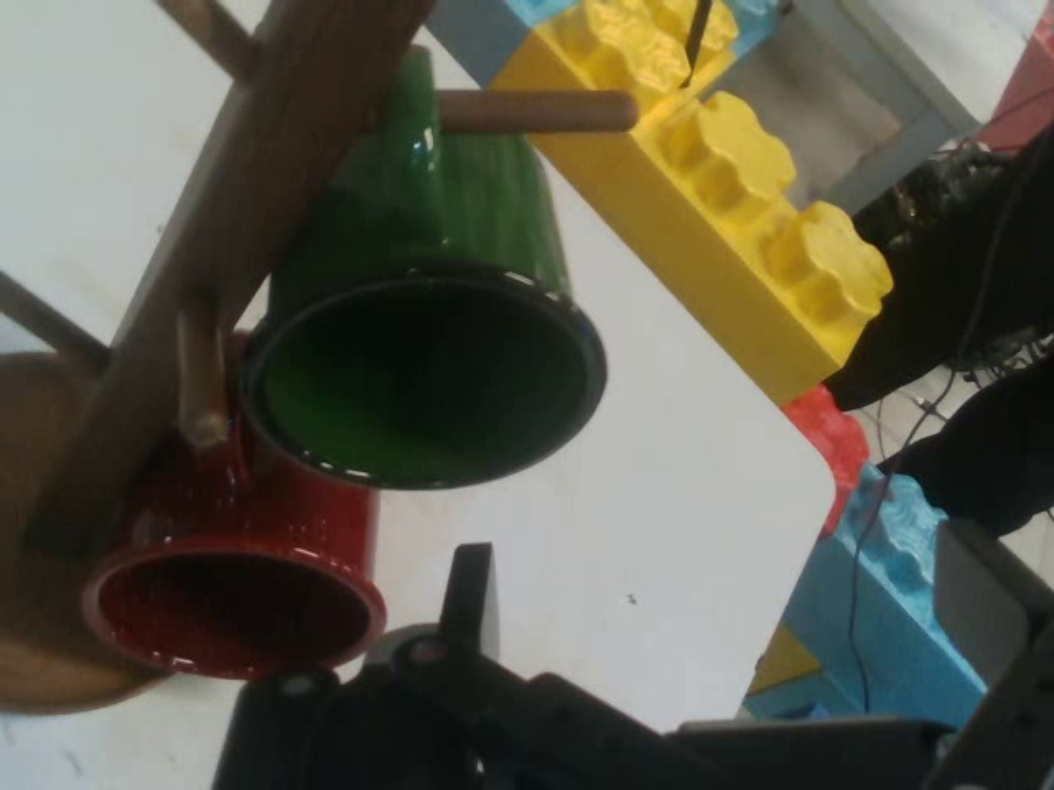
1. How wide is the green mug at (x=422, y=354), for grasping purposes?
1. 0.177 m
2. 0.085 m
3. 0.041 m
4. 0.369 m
2. 0.085 m
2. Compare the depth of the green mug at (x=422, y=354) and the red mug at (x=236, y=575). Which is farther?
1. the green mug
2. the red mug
2. the red mug
